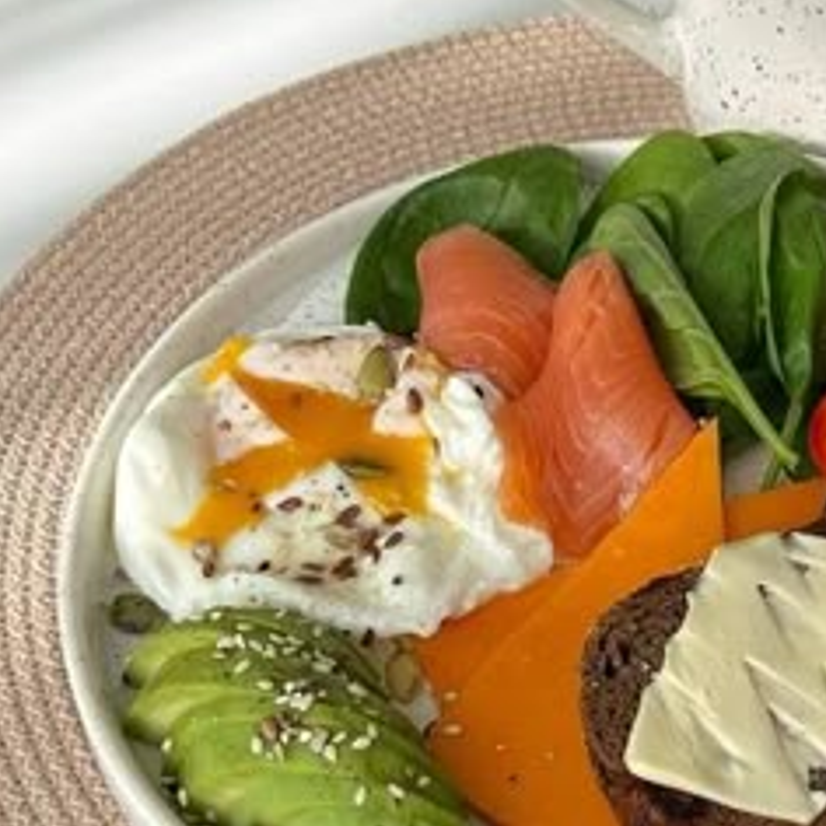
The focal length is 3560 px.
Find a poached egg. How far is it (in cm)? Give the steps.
Position in the image: (323, 484)
Edge pixels: (117, 470), (544, 530)
Apparent size = √((544 - 117)² + (530 - 470)²) = 431 px
Actual size ≈ 9.7 cm
Distance = focal length · actual size / apparent size = 3560 · 9.7 / 431 = 80.1 cm
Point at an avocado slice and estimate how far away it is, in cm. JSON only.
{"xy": [323, 782], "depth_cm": 74.0}
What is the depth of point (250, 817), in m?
0.749
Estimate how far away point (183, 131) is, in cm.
98.0
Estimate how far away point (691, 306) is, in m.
0.855
